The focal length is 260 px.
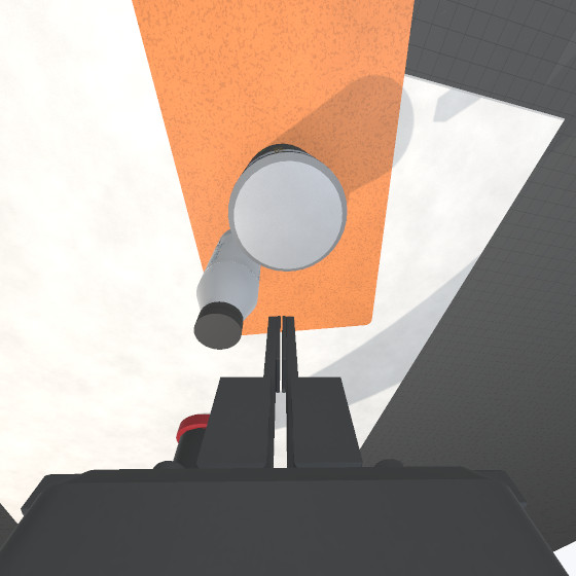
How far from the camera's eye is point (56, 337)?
0.334 metres

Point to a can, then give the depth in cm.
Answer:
[287, 209], 15.5 cm

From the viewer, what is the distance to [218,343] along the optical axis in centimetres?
17.1

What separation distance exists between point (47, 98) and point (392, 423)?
79.49 inches

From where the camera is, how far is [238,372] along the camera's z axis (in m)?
0.385

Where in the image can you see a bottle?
(225, 294)

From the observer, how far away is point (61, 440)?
0.450 m

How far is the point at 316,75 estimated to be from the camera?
0.210 m

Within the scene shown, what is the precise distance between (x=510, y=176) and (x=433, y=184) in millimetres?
77

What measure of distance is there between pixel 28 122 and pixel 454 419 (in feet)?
7.314

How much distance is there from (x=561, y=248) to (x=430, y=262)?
4.145 ft

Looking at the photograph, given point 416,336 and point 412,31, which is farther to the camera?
point 412,31

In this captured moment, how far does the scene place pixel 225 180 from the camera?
0.247m

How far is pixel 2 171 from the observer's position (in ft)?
0.767

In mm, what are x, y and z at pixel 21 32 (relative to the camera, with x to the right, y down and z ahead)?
(-194, -185, 189)

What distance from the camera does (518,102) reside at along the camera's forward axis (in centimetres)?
81.5

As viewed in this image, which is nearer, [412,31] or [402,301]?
[402,301]

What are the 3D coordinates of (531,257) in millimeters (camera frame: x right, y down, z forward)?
(1036, -129, 1108)
